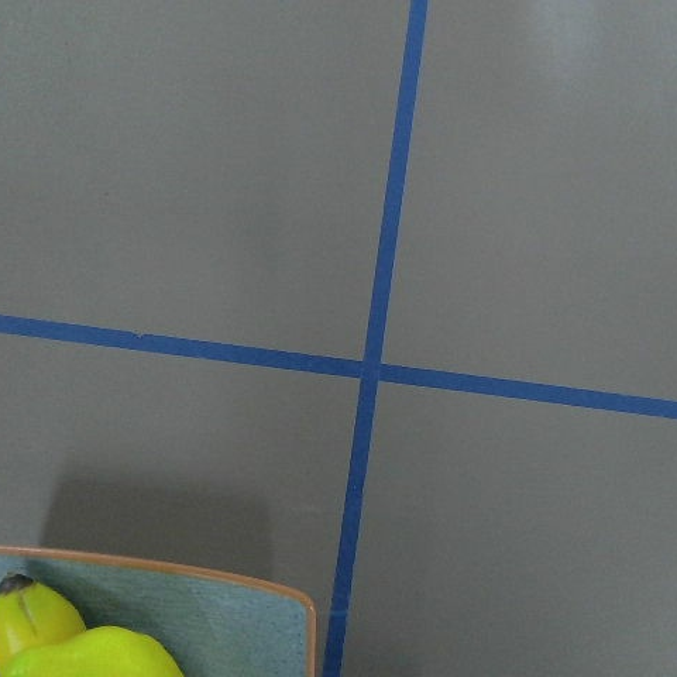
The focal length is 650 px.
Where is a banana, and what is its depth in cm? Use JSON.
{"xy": [28, 614], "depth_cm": 30.4}
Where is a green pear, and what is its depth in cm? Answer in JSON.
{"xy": [107, 649], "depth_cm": 29.9}
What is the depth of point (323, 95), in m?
0.381
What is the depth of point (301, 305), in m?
0.377
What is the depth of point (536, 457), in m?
0.376
